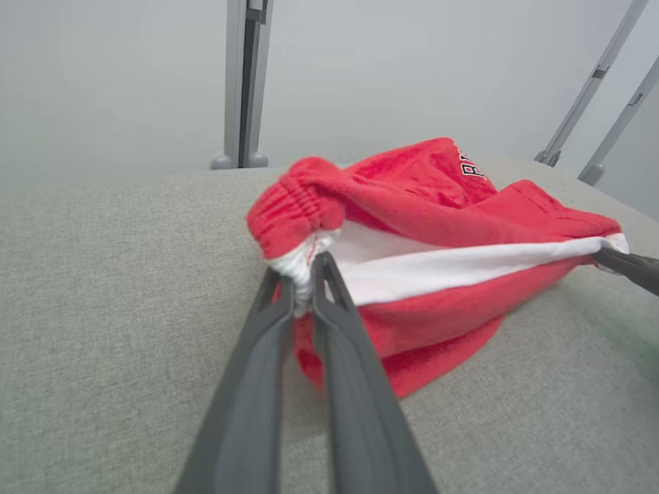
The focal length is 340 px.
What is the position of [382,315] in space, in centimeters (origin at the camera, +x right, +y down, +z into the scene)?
(2.1, 2.7, 13.6)

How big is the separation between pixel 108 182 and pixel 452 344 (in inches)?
12.80

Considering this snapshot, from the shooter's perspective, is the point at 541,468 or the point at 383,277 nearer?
the point at 383,277

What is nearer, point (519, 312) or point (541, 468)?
point (541, 468)

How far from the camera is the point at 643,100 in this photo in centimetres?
91.4

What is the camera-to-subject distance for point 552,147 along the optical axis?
1.17 metres

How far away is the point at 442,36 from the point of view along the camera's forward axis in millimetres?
698

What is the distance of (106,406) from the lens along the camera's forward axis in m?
0.15

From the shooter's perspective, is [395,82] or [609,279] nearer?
[609,279]

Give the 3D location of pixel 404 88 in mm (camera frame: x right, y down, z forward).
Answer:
(167, -352, 739)

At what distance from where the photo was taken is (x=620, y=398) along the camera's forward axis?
21.5 cm

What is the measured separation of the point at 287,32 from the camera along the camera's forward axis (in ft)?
1.82

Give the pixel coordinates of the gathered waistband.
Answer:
[303,267]

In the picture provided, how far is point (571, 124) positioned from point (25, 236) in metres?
1.40

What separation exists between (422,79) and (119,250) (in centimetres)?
73.3

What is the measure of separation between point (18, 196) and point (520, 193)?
16.51 inches

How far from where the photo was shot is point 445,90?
793 millimetres

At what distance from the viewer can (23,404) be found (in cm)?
14.0
